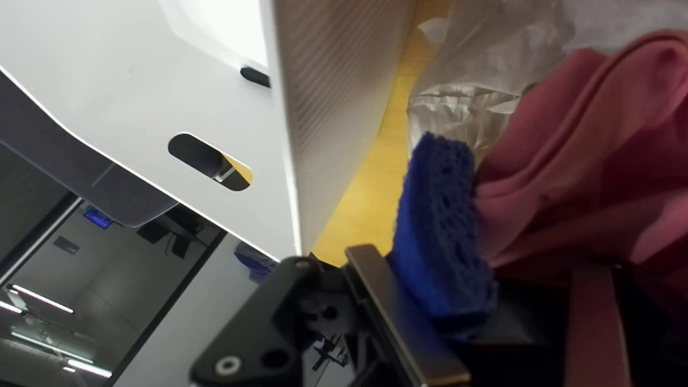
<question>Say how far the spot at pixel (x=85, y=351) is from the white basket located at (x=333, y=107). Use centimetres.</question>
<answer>About 488.6 centimetres.</answer>
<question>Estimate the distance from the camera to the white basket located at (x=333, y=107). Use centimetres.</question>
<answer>Somewhere near 19.4 centimetres.</answer>
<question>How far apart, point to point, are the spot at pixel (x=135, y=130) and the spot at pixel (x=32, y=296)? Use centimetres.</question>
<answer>It's about 445.1 centimetres.</answer>
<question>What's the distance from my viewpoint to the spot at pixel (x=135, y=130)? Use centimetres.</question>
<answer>Around 42.0 centimetres.</answer>
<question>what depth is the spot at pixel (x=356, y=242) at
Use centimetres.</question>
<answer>It's roughly 76.1 centimetres from the lens.</answer>
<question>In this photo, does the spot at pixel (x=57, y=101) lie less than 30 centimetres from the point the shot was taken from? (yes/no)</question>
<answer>no</answer>
